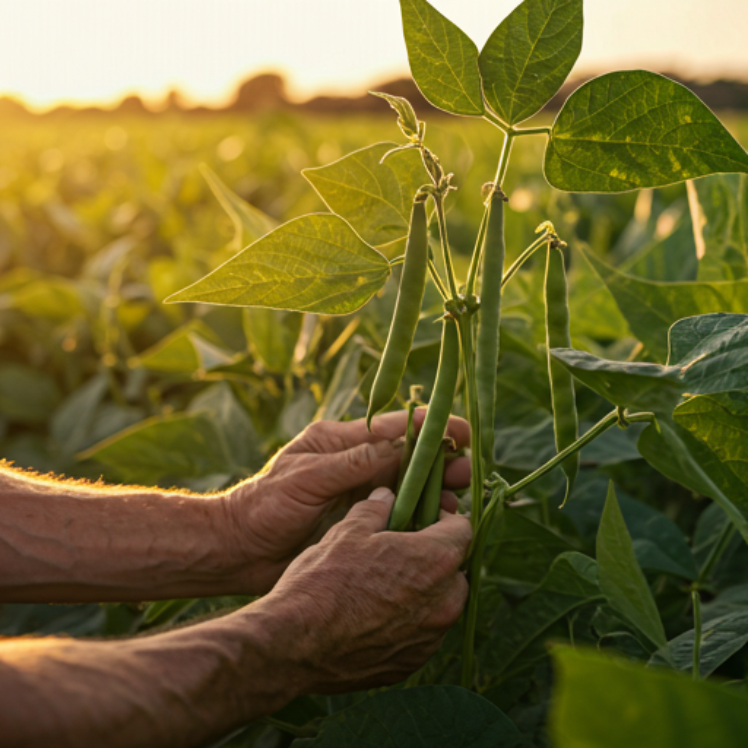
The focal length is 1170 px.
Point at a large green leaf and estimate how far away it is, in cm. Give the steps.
Pixel: (298, 269)
Edge pixels: (170, 298), (386, 260)
Size in pixels = √((386 − 170)² + (298 − 260)²) = 219 px
Actual size ≈ 10.8 cm
Depth = focal length × actual size ÷ size in pixels = 1170 × 10.8 ÷ 219 = 57.7 cm
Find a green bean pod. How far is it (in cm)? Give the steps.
Pixel: (490, 329)
Edge pixels: (487, 472), (495, 192)
Size in pixels = √((495 − 487)² + (472 − 192)²) = 280 px
Actual size ≈ 14.0 cm
Depth = focal length × actual size ÷ size in pixels = 1170 × 14.0 ÷ 280 = 58.5 cm
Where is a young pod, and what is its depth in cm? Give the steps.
Pixel: (554, 368)
Edge pixels: (551, 243), (566, 500)
Size in pixels = √((566 − 551)² + (500 − 243)²) = 257 px
Actual size ≈ 13.2 cm
Depth = focal length × actual size ÷ size in pixels = 1170 × 13.2 ÷ 257 = 60.1 cm
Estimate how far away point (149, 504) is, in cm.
71.5
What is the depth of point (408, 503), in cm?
62.6
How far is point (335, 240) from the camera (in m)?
0.581
